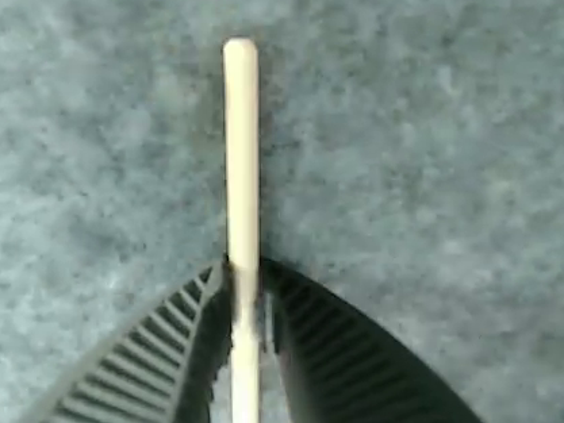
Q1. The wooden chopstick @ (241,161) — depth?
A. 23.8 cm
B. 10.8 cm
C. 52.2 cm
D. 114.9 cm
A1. B. 10.8 cm

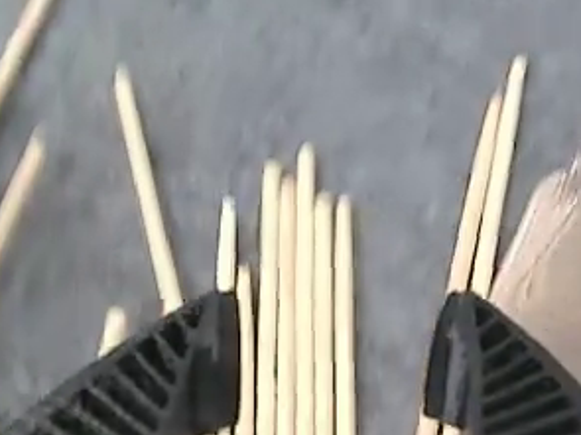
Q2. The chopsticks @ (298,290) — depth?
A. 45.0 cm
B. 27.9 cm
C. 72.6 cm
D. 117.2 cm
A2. B. 27.9 cm

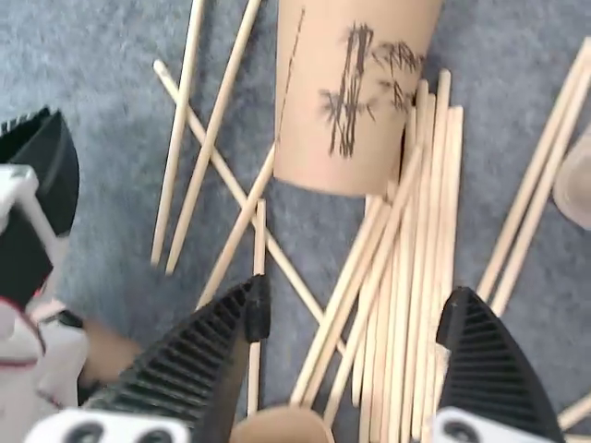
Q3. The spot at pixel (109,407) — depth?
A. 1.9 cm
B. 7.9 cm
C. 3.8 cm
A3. B. 7.9 cm

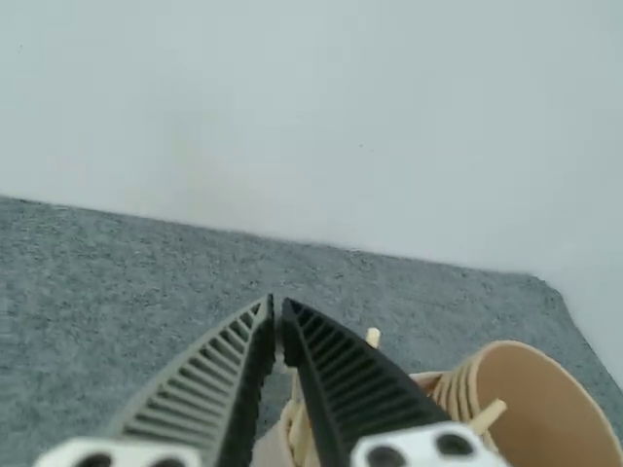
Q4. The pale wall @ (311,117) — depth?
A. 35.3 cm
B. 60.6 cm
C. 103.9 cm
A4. A. 35.3 cm

